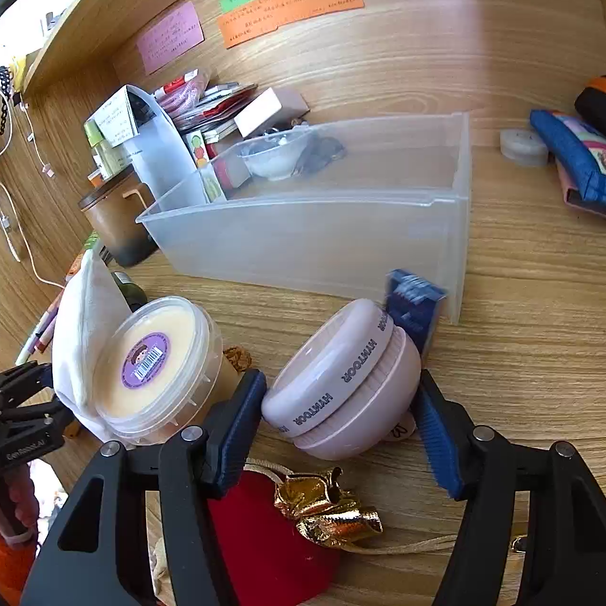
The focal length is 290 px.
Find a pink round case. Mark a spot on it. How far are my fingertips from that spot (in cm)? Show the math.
Where the fingertips would meet: at (338, 384), depth ≈ 12.9 cm
Pink round case: at (345, 382), depth ≈ 8.5 cm
Ahead = object depth − fingertip depth = 8.5 − 12.9 = -4.4 cm
Right of the fingertips ≈ 0.2 cm
Down from the fingertips ≈ -1.3 cm
Distance = √(ahead² + right² + down²) = √((-4.4)² + 0.2² + (-1.3)²) = 4.6 cm
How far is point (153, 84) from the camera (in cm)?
34.0
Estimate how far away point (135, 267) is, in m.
0.314
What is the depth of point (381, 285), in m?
0.163
